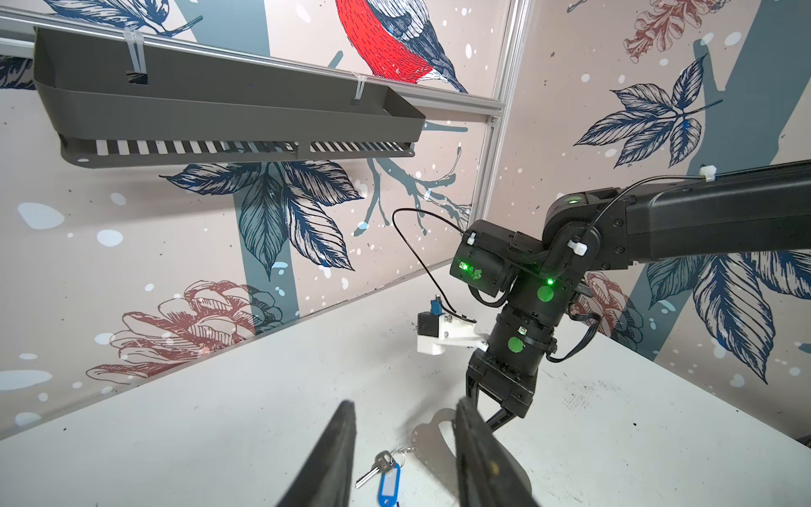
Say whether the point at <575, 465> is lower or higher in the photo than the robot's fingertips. lower
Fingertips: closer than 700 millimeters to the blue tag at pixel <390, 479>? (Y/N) Y
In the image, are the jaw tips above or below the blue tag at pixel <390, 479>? above
